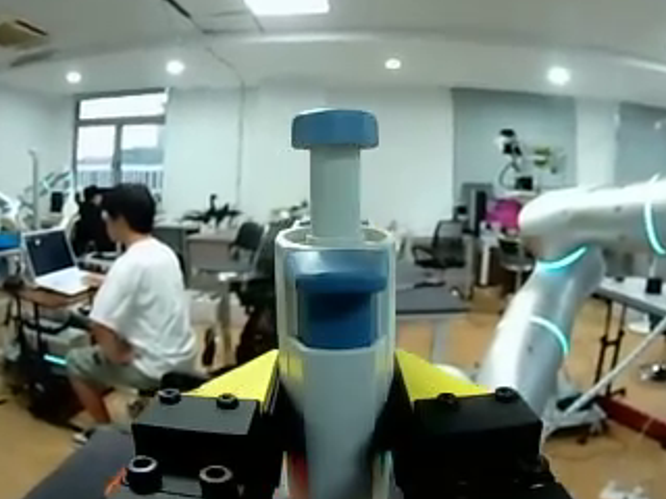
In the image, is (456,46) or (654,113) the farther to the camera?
(654,113)

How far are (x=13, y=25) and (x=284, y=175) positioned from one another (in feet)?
11.384

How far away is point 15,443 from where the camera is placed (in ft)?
5.204

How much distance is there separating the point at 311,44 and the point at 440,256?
257.6 cm

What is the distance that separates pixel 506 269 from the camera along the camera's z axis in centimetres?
429.2

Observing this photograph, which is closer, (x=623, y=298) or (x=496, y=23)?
(x=623, y=298)

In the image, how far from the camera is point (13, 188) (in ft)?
14.759

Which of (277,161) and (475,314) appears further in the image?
(277,161)

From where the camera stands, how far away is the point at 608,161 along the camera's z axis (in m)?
4.991

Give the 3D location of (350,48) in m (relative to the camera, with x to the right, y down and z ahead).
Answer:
(0.168, -1.874, 3.844)

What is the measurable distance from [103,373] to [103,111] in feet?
15.609

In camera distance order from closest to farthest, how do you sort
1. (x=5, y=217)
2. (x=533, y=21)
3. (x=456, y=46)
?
(x=5, y=217) < (x=533, y=21) < (x=456, y=46)

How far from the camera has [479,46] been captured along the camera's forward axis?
3534mm

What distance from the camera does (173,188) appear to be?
17.378ft

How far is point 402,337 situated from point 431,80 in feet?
9.987

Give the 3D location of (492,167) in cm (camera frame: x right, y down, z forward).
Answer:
(196.9, -97.7, 514.8)

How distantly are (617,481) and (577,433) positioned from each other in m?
0.466

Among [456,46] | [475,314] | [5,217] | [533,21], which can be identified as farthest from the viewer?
[475,314]

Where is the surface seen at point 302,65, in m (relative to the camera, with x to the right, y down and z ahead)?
(-0.322, -1.935, 4.379)

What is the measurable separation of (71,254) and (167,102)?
145.07 inches

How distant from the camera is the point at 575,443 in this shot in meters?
1.864

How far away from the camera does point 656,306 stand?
66.47 inches

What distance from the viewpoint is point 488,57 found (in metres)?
3.797
